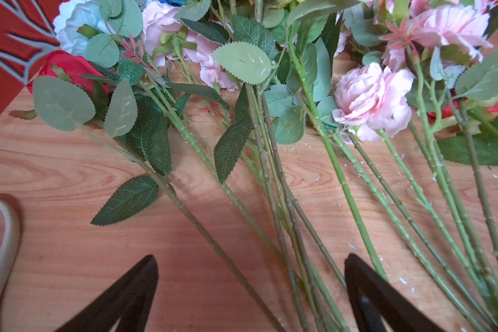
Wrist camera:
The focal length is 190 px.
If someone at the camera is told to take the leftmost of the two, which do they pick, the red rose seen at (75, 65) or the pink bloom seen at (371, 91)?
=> The red rose
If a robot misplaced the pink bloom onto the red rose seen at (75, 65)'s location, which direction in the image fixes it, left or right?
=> Right
